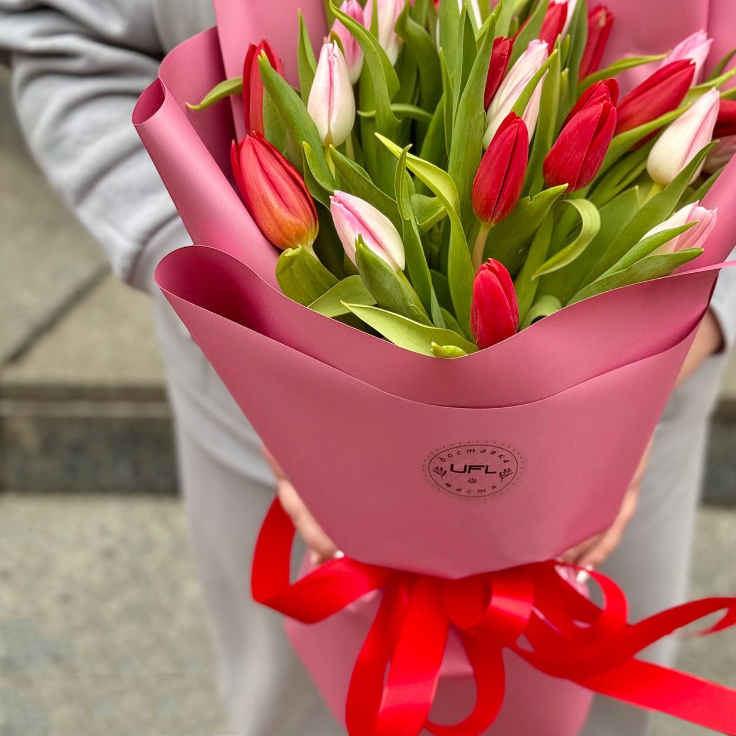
Would the tulip bud near (274, 193) make it through a 4.3 centimetres-wide passage?
Options: No | Yes
Yes

How long is the pale pink tulip bud near (516, 88) in reality?
Options: 2.1 centimetres | 6.4 centimetres | 3.7 centimetres | 11.2 centimetres
6.4 centimetres

What is the longest measurement of the tulip bud near (274, 193)?
Options: 6.3 centimetres | 2.9 centimetres
6.3 centimetres

